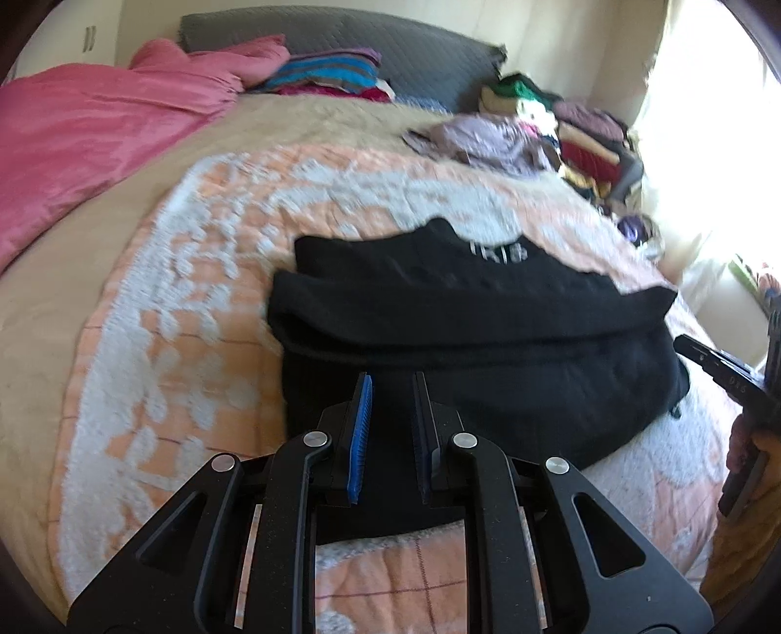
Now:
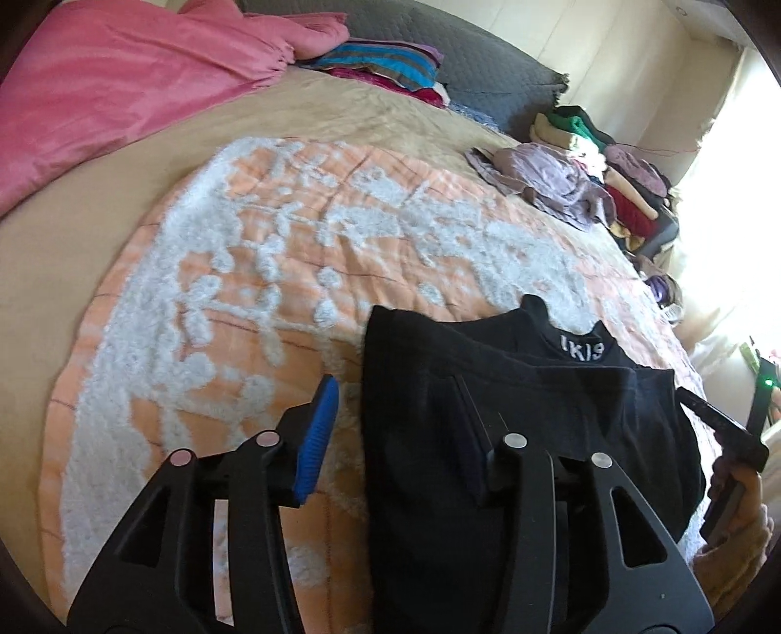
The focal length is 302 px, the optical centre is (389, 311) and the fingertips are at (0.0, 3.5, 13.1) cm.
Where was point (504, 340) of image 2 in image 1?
[404, 247]
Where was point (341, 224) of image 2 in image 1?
[281, 200]
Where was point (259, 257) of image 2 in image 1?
[222, 227]
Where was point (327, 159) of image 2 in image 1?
[269, 160]
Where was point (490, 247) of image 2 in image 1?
[409, 197]
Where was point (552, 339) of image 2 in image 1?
[457, 245]
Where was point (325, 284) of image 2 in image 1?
[267, 233]
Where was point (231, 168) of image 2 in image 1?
[199, 180]
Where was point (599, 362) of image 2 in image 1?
[520, 266]
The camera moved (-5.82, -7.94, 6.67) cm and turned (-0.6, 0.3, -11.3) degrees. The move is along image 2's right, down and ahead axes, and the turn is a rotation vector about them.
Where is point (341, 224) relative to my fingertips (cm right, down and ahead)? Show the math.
Same point in image 1: (281, 200)
Lens distortion: too large to triangulate
Depth ~ 24.8 cm
Right of the camera ~ -4.1 cm
Down from the camera ~ -7.5 cm
Offset = (right, down, depth) - fingertips = (-4.1, -7.5, 24.8) - (0.0, 3.5, 13.1) = (-4.1, -11.0, 11.7) cm
Between the fingers? no
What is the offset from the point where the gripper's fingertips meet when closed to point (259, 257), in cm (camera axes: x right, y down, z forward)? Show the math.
Same point in image 1: (222, 227)
Lens distortion: too large to triangulate
Depth ~ 18.8 cm
Right of the camera ~ -8.7 cm
Down from the camera ~ -3.6 cm
Offset = (right, down, depth) - fingertips = (-8.7, -3.6, 18.8) - (0.0, 3.5, 13.1) = (-8.7, -7.1, 5.7) cm
Between the fingers? no
